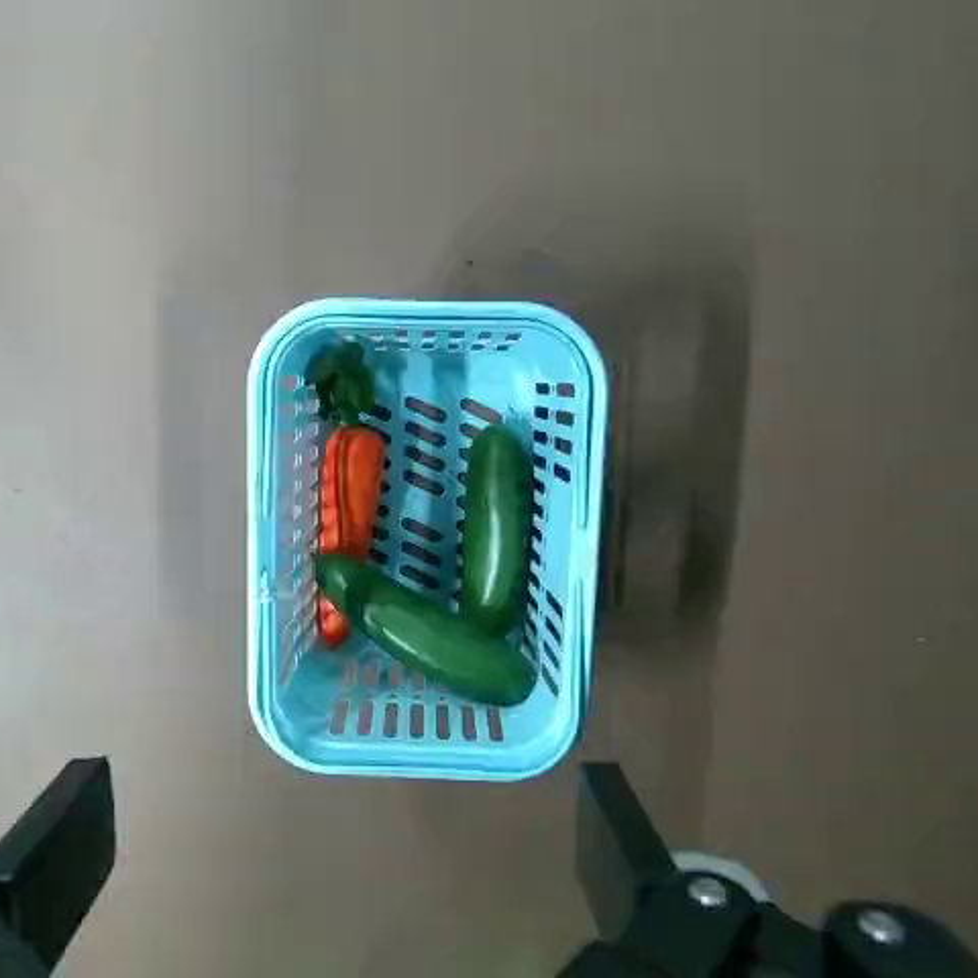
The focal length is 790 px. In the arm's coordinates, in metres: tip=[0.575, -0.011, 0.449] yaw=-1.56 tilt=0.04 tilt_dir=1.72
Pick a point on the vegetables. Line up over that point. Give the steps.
Vegetables: pixel (494, 530)
Spot straight below the gripper: (410, 493)
Gap right in the image: about 0.060 m
Gap up in the image: about -0.021 m
Image right, in the arm's axes = (cos(yaw), sin(yaw)) = (cos(-1.56), sin(-1.56)) = (0.011, -1.000)
Image up, in the arm's axes = (-sin(yaw), cos(yaw)) = (1.000, 0.011)
Move = gap right * image right + gap up * image up = 0.060 * (0.011, -1.000) + (-0.021) * (1.000, 0.011) = (-0.020, -0.060) m
Goal = tip + move = (0.575, -0.011) + (-0.020, -0.060) = (0.555, -0.071) m
Length of the move = sqrt((-0.020)^2 + (-0.060)^2) = 0.063 m
Lined up before moving (within 0.02 m)? 0.063 >= 0.02, so no
